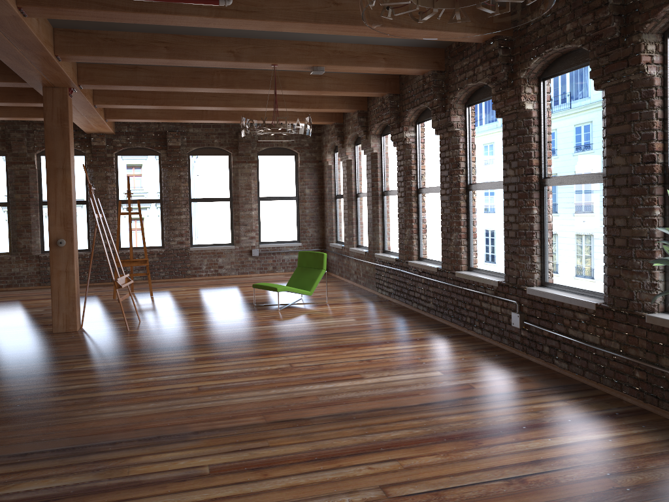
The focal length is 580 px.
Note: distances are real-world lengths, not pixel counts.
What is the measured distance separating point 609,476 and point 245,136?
4.96 meters

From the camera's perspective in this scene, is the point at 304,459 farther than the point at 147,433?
No

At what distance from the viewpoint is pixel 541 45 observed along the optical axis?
17.0ft

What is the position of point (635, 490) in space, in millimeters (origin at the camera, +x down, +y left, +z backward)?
(1393, -1574, -3028)

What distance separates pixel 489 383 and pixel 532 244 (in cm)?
149

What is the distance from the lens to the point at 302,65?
6567 millimetres

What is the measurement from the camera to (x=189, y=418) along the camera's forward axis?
13.9 feet

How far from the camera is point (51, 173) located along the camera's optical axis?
7.23 metres

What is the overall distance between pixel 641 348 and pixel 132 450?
3.62 meters

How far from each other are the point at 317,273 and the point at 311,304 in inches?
19.3

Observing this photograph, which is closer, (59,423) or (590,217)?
(59,423)

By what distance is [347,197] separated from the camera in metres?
11.3

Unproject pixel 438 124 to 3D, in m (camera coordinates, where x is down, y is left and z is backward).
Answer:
(-1.25, -1.30, -7.25)

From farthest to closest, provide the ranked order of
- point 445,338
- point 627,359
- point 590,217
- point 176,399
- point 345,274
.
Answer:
1. point 345,274
2. point 445,338
3. point 590,217
4. point 176,399
5. point 627,359

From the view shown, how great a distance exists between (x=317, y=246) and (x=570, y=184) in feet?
27.6

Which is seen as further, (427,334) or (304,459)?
(427,334)

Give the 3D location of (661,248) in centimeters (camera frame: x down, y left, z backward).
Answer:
(18, -237, -419)

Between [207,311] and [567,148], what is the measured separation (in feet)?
18.2

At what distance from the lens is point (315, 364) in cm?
557

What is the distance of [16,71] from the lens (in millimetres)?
6372

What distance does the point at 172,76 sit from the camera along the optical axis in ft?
24.9

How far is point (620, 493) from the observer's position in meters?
3.00

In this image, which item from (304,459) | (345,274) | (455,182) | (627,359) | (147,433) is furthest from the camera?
(345,274)
